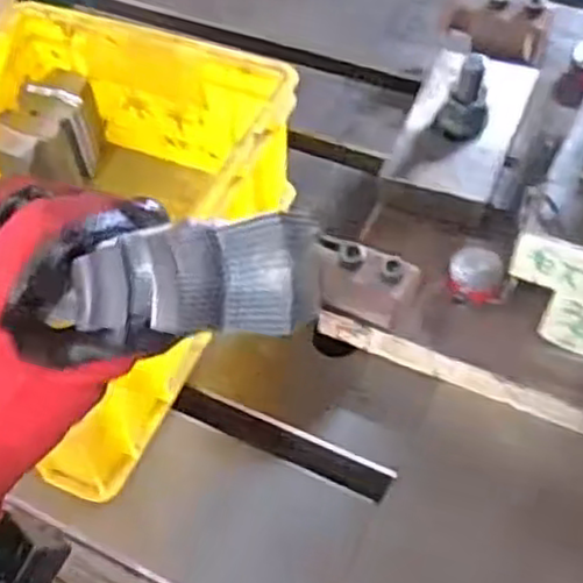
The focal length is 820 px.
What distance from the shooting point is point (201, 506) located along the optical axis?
57.4 cm

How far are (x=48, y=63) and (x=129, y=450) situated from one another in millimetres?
381

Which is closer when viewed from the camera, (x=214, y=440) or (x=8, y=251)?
(x=8, y=251)

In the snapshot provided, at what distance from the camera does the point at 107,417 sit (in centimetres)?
58.9

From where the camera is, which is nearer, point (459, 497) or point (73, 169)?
point (459, 497)

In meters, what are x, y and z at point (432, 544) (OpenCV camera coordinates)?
(0.094, 0.168, 0.544)

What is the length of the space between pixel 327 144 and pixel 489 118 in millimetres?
165

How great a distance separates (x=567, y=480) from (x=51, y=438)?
0.38m

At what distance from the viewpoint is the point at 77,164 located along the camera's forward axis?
0.75 m

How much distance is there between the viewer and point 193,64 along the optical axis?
695mm

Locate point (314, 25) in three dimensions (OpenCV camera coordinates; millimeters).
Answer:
(24, -303, 993)

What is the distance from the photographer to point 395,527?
0.55 meters

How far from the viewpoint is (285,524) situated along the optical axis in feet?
1.85

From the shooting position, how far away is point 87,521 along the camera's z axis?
0.56 meters

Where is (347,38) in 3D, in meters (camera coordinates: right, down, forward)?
(0.061, -0.287, 0.994)

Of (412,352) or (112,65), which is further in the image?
(112,65)

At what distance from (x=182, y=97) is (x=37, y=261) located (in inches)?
18.14

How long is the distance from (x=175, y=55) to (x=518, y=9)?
329 mm

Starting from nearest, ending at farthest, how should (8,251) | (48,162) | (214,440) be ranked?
(8,251), (214,440), (48,162)

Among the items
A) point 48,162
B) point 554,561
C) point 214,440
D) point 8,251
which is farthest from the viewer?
point 48,162

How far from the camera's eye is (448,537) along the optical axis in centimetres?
54.5

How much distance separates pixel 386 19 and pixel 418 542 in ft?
2.12

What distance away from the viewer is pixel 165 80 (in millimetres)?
714
